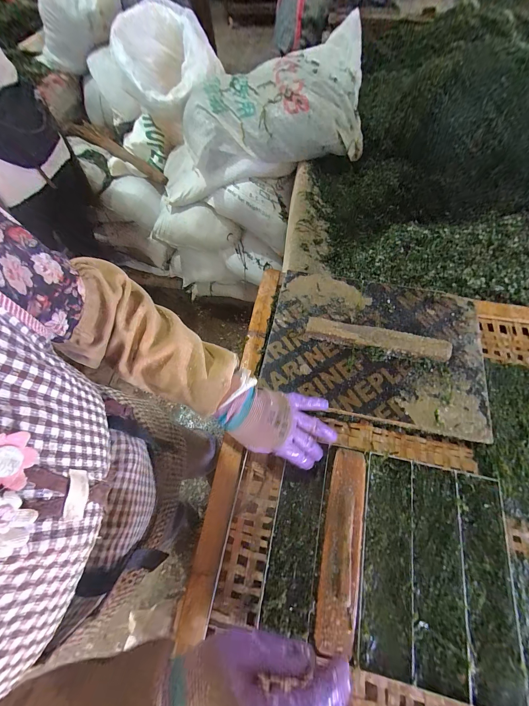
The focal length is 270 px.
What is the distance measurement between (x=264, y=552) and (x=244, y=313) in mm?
1399

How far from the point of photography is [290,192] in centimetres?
108.7

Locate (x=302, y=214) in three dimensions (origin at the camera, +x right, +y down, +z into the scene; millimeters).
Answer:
(116, -416, 838)

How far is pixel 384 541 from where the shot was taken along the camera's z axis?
14.20 inches

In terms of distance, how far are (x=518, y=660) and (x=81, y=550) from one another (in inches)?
19.20

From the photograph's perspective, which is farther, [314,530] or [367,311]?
[367,311]

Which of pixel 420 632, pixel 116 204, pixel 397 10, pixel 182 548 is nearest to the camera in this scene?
pixel 420 632

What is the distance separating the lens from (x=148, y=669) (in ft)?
0.689

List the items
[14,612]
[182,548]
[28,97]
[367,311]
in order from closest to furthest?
[14,612] → [367,311] → [28,97] → [182,548]

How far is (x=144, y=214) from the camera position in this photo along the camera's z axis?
4.261 ft

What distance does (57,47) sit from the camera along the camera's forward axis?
119.9 centimetres

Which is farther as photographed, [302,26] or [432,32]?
[302,26]

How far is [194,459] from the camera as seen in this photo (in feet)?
2.871

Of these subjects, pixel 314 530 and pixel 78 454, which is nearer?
pixel 78 454

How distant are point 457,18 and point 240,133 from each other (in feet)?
3.012

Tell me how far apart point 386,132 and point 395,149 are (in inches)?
2.47

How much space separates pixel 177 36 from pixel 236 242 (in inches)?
27.83

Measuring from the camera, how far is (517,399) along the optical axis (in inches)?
17.60

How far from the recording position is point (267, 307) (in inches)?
21.35

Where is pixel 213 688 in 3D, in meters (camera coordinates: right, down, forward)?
(-0.038, 0.249, 0.194)

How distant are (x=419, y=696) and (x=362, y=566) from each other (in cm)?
13.9

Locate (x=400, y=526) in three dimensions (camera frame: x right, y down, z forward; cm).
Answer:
(18.8, 24.0, 36.9)

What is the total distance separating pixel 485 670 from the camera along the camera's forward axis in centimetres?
30.5
